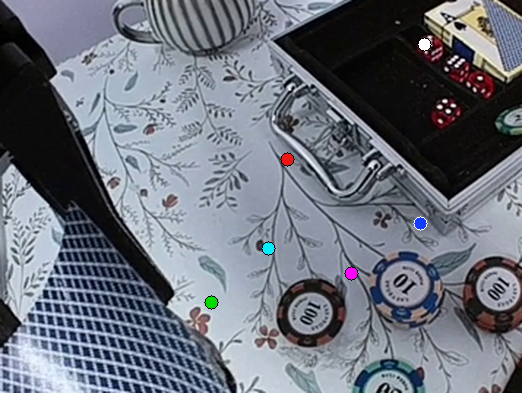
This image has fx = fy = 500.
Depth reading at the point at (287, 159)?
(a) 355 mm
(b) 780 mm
a
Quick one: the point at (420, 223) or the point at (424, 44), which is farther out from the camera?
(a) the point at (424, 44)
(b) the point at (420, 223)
a
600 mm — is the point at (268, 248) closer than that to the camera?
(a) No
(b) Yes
b
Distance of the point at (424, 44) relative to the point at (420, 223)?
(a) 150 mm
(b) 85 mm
a
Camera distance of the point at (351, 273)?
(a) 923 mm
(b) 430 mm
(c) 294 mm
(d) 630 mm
c
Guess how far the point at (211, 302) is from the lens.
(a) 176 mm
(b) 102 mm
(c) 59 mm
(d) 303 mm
d
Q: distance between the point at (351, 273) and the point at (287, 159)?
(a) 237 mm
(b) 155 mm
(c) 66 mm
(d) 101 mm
d
